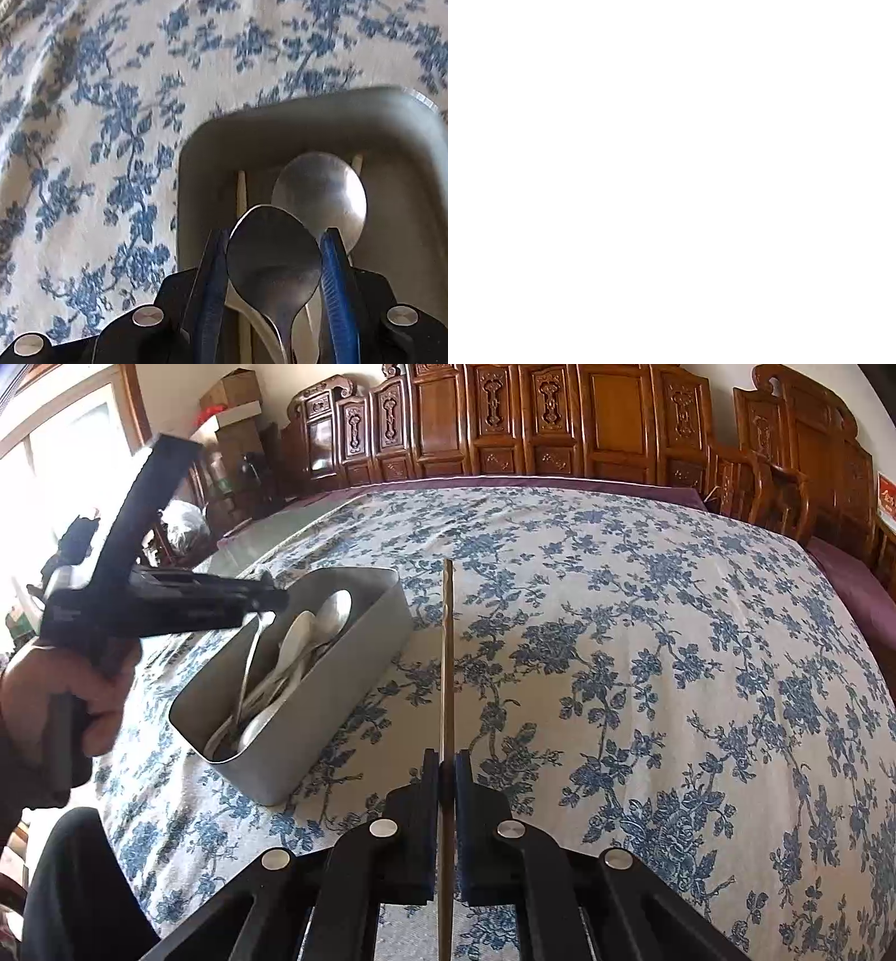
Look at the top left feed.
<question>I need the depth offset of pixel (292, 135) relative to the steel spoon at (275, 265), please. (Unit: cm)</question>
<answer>7.6</answer>
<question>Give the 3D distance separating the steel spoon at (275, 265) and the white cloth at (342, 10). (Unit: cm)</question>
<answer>24.2</answer>
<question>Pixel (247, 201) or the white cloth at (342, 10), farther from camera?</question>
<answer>white cloth at (342, 10)</answer>
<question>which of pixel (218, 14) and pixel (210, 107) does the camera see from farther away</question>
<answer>pixel (218, 14)</answer>
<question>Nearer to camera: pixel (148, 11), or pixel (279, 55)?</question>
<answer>pixel (279, 55)</answer>
